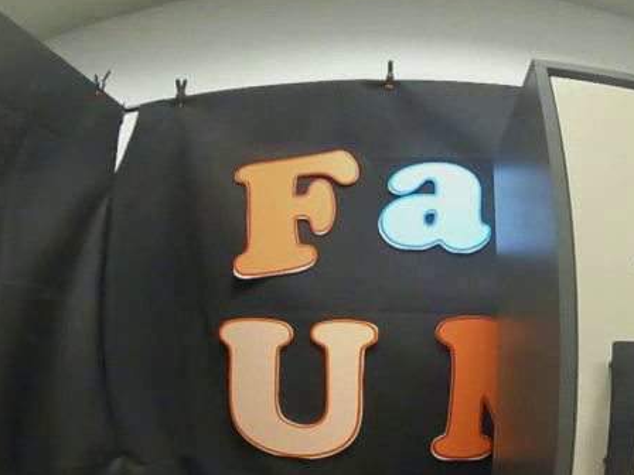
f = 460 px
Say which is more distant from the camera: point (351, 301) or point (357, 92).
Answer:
point (357, 92)
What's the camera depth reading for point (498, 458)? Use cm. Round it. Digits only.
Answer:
57
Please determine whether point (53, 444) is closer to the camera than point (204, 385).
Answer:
Yep
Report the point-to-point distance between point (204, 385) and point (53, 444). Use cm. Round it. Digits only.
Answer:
37
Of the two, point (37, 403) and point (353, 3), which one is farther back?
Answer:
point (353, 3)
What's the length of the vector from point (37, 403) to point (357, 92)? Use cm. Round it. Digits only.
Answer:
110
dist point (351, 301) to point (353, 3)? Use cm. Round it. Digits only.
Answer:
131
